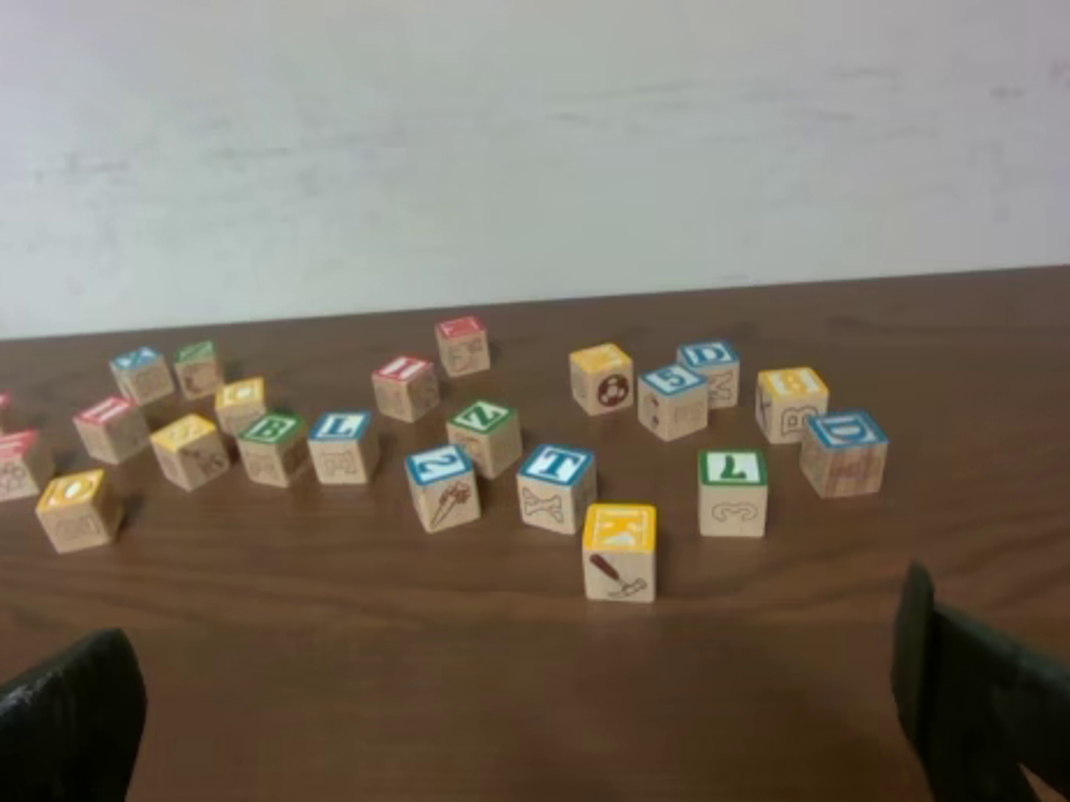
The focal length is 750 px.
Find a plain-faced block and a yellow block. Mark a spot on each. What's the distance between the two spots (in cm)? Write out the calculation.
Plain-faced block: pixel (844, 447), depth ~ 35.3 cm
Yellow block: pixel (618, 523), depth ~ 32.4 cm
Offset in the image plane ~ 11.6 cm
Depth offset = 35.3 - 32.4 = 2.9 cm
Distance = sqrt(offset in the image plane**2 + depth offset**2) = sqrt(11.6**2 + 2.9**2) = 12.0 cm
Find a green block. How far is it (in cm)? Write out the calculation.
Location: (726, 465)
Opposite edges: (701, 466), (766, 466)
Span in pixels = 766 - 701 = 65 px
Physical span ~ 2.9 cm
Distance = focal length * physical span / span in pixels = 750 * 2.9 / 65 = 33.5 cm
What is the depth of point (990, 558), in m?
0.321
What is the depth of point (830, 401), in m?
0.441
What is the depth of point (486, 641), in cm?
31.7
